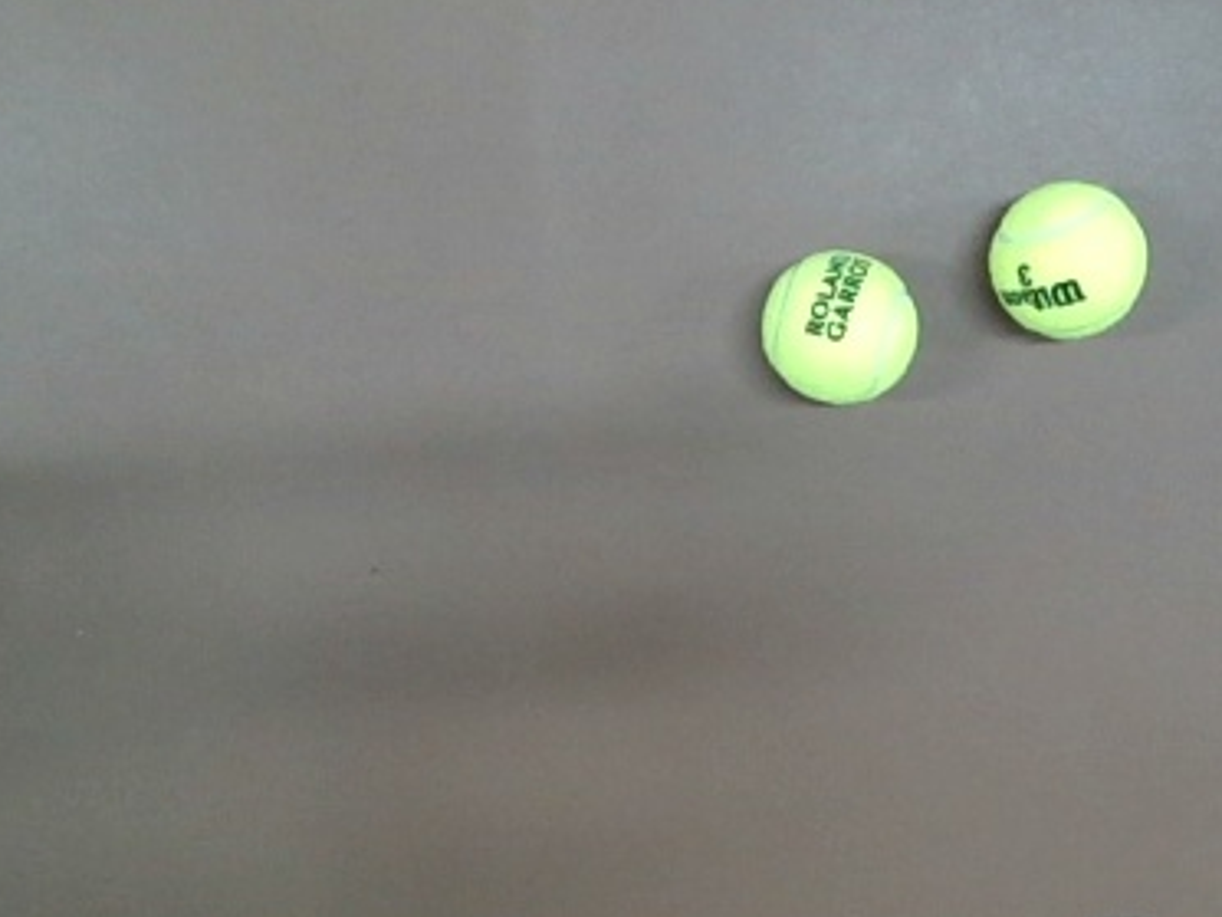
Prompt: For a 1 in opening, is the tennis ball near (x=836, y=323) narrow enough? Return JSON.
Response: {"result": false}

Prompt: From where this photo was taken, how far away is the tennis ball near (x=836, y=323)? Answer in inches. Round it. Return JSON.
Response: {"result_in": 21}

